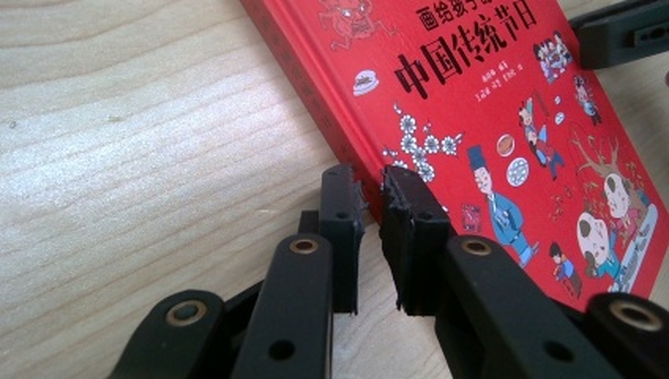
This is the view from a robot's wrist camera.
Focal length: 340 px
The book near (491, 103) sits 13.4 centimetres from the camera.
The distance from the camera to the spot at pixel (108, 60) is 8.8 centimetres.
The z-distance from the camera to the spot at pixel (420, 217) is 7.5 centimetres.
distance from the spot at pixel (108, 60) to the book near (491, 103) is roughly 12.9 centimetres
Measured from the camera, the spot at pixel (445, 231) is 7.2 centimetres away.
